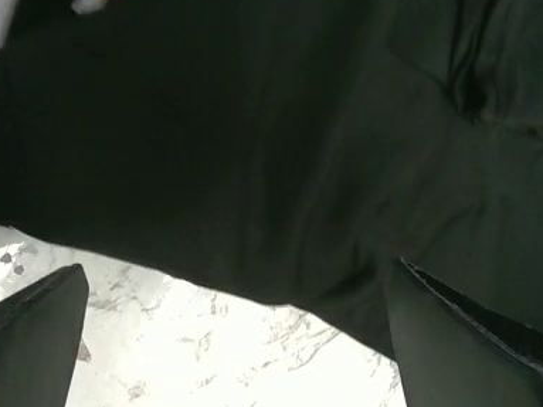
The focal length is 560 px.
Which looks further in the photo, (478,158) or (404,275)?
(478,158)

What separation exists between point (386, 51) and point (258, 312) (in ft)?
0.360

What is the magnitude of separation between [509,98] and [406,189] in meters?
0.063

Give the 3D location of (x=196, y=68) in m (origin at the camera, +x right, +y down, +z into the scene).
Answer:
(-0.022, -0.040, 0.163)

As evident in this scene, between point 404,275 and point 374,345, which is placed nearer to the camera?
point 404,275

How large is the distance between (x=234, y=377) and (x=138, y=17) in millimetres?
146

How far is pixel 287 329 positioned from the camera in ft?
0.767

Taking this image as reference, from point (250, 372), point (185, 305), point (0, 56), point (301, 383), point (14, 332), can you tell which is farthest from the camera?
point (301, 383)

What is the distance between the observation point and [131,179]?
0.538 feet

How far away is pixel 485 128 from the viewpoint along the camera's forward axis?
9.97 inches

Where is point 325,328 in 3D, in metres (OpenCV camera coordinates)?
(0.024, 0.055, 0.247)

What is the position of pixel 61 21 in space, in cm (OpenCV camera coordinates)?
(-5.4, -4.7, 14.1)

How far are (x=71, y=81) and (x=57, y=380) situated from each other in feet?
0.251

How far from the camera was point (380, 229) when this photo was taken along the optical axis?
0.234 m

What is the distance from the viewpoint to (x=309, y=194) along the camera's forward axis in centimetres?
20.0

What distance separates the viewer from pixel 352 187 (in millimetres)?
215

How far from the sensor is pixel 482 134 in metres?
0.254

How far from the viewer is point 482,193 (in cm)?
26.9

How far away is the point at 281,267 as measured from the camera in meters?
0.208

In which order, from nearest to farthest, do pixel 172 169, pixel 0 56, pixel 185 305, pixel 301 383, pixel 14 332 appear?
pixel 14 332 → pixel 0 56 → pixel 172 169 → pixel 185 305 → pixel 301 383

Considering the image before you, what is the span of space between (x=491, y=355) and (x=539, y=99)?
200mm

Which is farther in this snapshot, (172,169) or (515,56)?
(515,56)

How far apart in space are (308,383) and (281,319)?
4.5 cm
